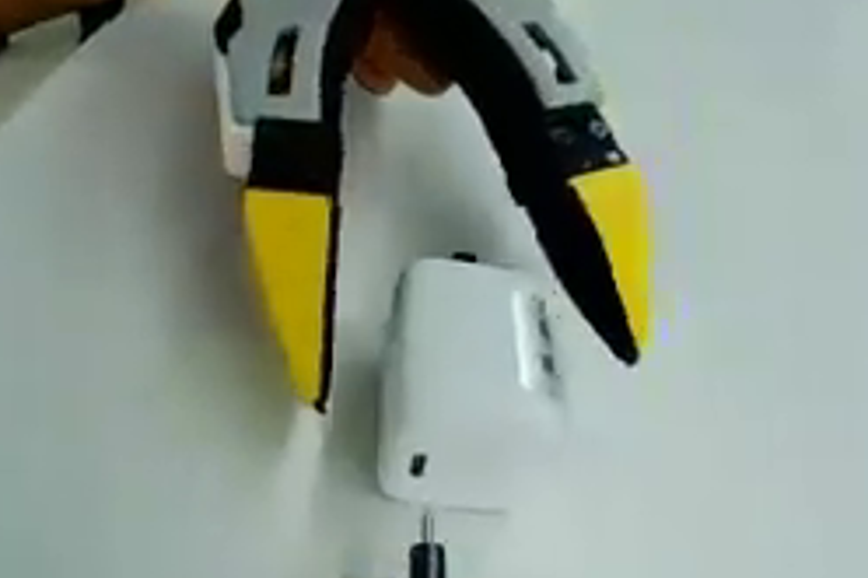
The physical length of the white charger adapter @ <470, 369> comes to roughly 5.5cm.
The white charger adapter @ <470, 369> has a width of 3.8cm.
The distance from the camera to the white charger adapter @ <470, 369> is 14.7cm.
